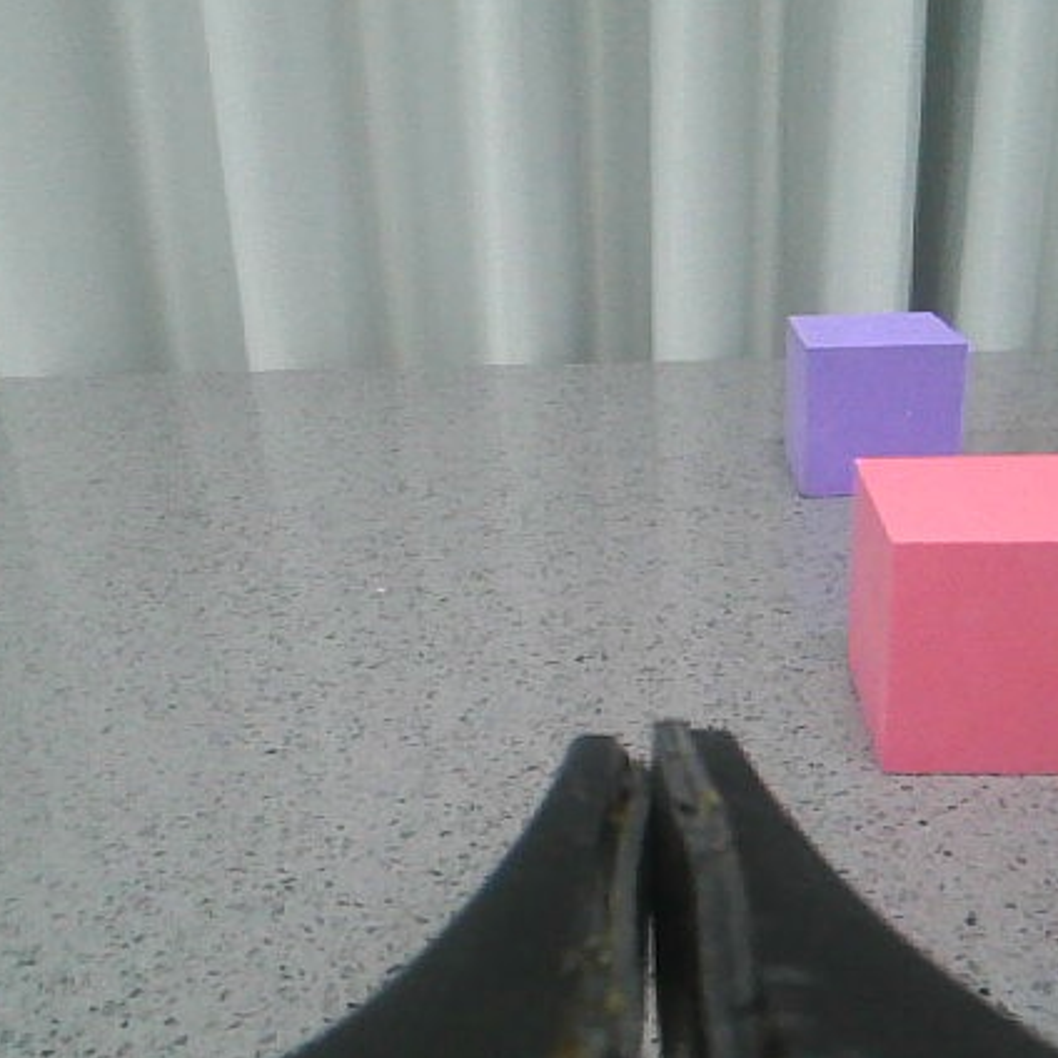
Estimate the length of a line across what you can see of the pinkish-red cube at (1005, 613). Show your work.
Actual span ≈ 8.2 cm
Opposite edges: (1005, 455), (1005, 772)
Apparent span = 772 - 455 = 317 px
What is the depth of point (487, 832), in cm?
27.8
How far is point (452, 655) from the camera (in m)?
0.361
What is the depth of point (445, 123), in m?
0.674
